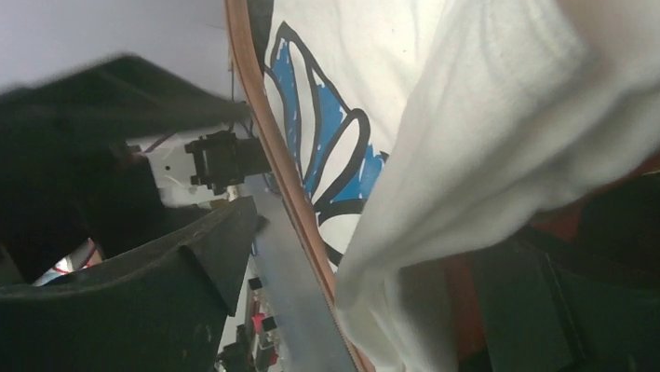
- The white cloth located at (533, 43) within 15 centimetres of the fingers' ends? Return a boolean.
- True
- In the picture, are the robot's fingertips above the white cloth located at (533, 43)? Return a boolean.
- False
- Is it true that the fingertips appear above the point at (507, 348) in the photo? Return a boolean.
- True
